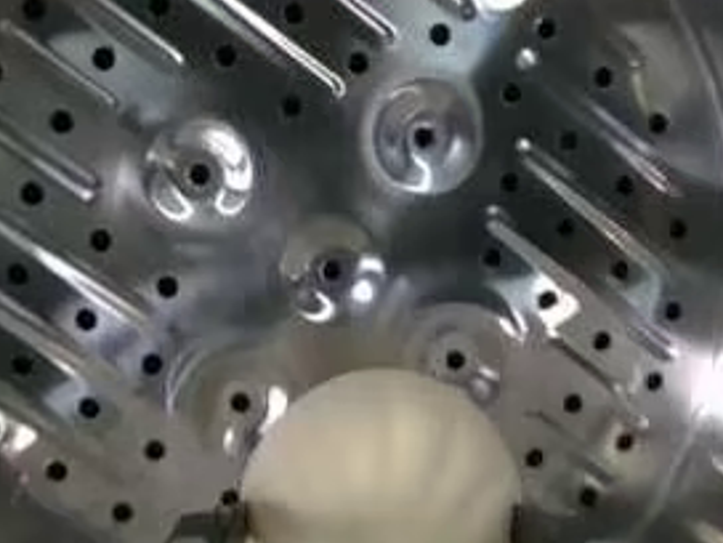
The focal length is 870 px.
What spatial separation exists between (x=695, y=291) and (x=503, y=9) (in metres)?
0.115

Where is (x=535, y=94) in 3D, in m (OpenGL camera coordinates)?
(0.057, 0.057, -0.290)

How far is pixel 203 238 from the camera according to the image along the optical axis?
11.00 inches

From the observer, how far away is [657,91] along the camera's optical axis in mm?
293

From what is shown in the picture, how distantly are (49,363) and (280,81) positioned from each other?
11.6cm

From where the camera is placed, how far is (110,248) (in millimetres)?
275

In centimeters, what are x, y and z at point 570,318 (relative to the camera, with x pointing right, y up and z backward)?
(7.1, -1.6, -30.0)

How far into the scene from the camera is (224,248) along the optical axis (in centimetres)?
28.1

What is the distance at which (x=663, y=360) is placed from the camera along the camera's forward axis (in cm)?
30.5

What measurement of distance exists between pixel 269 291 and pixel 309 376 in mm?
32

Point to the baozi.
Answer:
(370, 493)

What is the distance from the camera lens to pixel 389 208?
0.287 meters

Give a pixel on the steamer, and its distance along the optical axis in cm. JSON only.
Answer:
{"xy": [280, 147], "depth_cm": 27.9}

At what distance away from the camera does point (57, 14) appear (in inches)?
10.31

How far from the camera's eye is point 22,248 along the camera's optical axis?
27.0 cm

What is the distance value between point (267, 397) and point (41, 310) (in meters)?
0.078
